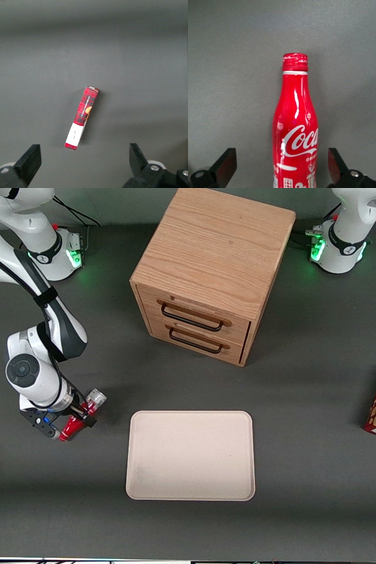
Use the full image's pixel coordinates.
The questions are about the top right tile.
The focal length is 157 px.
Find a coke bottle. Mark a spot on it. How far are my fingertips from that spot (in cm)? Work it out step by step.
Where the fingertips would meet: at (280, 151), depth ≈ 15.5 cm
Coke bottle: at (295, 133), depth ≈ 14.9 cm
Ahead = object depth − fingertip depth = 14.9 − 15.5 = -0.6 cm
Right of the fingertips ≈ 1.5 cm
Down from the fingertips ≈ -1.8 cm
Straight-line distance = √(ahead² + right² + down²) = √((-0.6)² + 1.5² + (-1.8)²) = 2.4 cm
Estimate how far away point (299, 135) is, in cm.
15.0
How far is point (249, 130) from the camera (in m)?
0.203
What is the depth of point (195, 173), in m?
0.098
